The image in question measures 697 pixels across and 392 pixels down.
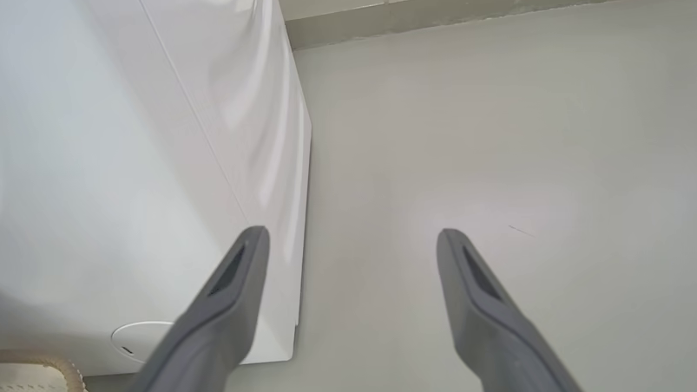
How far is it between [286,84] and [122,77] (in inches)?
15.33

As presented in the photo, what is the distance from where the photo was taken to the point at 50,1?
180 millimetres

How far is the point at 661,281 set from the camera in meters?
0.448

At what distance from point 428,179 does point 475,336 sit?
55.2 cm

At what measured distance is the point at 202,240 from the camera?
0.291 metres

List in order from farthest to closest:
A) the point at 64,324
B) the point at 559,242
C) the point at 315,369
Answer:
the point at 559,242
the point at 315,369
the point at 64,324

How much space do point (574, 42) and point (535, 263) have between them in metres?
0.528

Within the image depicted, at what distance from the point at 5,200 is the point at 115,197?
0.070 meters

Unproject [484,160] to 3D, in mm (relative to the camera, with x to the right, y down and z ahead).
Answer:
(196, -51, 628)

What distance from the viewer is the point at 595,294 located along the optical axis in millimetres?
453

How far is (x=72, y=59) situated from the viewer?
19.8 centimetres

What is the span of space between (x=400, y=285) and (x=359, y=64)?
21.45 inches

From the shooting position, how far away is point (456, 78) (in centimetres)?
79.2

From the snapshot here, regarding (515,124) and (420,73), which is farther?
(420,73)

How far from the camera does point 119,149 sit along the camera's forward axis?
23.5cm

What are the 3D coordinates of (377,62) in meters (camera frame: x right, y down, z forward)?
(0.057, -0.273, 0.887)

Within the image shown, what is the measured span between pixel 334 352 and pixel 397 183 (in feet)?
0.865

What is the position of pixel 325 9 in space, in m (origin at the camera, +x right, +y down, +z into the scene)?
(-0.053, -0.415, 0.963)

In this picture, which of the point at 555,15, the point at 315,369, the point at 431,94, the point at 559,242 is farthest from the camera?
the point at 555,15

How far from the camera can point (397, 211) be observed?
58.6cm

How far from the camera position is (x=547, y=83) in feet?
2.403

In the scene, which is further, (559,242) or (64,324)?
(559,242)

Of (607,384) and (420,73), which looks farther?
(420,73)
